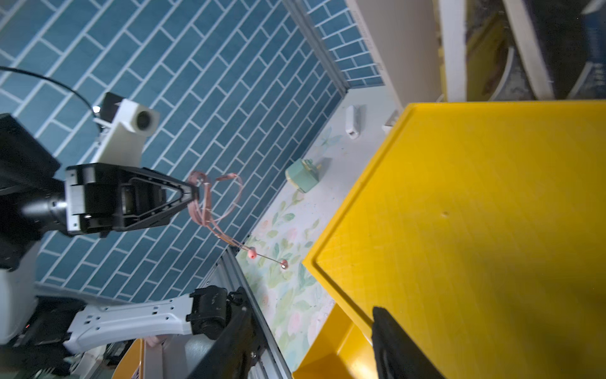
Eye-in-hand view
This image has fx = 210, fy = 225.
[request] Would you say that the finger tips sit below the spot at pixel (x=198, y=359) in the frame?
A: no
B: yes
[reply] A
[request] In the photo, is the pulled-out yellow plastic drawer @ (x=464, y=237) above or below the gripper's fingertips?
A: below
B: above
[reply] B
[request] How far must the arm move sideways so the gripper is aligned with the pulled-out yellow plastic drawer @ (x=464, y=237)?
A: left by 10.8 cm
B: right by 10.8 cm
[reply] B
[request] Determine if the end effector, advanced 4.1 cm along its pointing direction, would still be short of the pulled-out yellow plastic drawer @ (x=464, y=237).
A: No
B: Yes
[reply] B
